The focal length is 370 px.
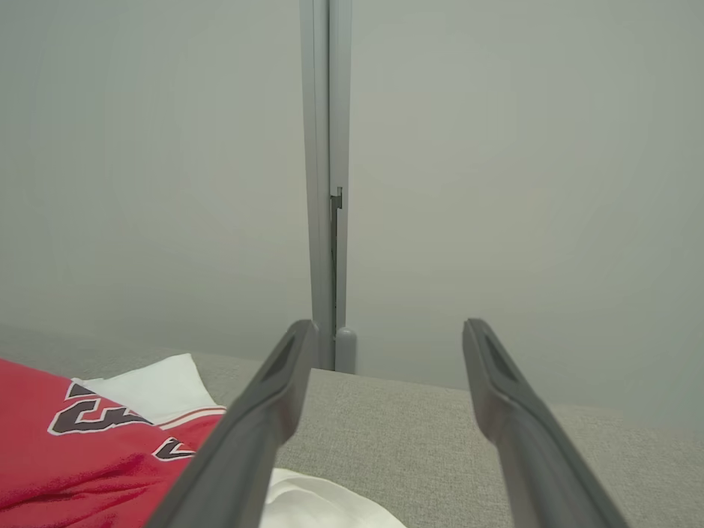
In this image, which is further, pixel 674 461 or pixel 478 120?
pixel 478 120

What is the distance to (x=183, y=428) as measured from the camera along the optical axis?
0.291 metres

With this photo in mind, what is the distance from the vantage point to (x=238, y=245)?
0.688 metres

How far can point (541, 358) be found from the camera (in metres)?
0.625

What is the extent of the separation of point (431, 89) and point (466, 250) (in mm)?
241

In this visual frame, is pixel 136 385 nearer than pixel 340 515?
No

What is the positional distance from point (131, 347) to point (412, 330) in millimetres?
433

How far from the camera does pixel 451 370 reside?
0.681 m

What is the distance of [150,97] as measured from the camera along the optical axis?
624 millimetres

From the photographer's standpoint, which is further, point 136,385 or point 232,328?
point 232,328

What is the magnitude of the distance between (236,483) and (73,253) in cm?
89.6

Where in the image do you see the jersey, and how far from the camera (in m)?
[16, 454], 0.233 m

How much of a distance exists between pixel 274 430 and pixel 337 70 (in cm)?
56.5

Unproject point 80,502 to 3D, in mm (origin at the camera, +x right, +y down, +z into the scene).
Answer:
(-154, 135, 205)

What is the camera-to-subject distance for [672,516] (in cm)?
22.7

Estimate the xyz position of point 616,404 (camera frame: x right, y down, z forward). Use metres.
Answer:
(0.483, 0.256, 0.617)

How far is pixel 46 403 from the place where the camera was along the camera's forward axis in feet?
0.978

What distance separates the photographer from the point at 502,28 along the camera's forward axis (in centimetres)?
48.1
